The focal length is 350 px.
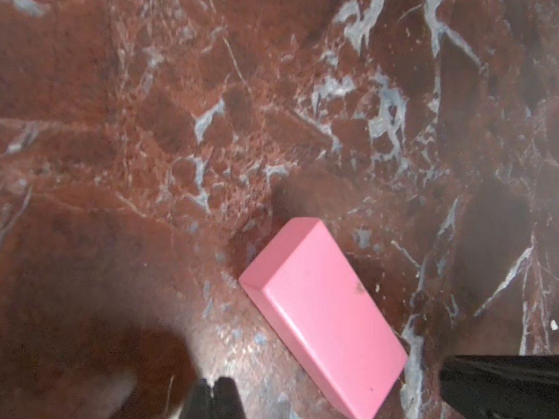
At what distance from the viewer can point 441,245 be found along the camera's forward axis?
0.561 feet

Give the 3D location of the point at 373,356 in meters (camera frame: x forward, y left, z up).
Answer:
(0.123, -0.029, -0.045)

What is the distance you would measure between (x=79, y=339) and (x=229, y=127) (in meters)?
0.072

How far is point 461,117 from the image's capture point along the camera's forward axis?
0.590ft

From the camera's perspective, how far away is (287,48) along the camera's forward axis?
122mm

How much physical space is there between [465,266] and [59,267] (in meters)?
0.171

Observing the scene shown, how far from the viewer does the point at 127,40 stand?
0.297ft

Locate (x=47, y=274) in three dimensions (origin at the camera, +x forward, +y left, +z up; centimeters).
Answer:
(7.9, 5.9, -1.6)

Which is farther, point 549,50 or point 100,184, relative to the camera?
point 549,50

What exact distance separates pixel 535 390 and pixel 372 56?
0.392 ft

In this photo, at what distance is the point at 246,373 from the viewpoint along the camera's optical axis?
0.370ft

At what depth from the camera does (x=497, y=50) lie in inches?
7.76

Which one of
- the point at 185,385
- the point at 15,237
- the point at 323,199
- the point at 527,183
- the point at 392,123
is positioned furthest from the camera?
the point at 527,183

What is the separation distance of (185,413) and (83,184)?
0.059 metres

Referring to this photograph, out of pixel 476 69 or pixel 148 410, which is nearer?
pixel 148 410

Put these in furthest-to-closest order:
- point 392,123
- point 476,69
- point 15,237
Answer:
point 476,69, point 392,123, point 15,237

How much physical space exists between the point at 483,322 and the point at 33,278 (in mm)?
193

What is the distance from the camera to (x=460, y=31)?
180 millimetres

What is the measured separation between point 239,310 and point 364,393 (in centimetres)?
4.7

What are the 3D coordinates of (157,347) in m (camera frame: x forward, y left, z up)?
(0.096, 0.035, -0.037)

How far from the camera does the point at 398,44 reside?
0.155 meters

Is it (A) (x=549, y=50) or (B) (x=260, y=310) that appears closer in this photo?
(B) (x=260, y=310)

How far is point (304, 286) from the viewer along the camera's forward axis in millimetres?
107
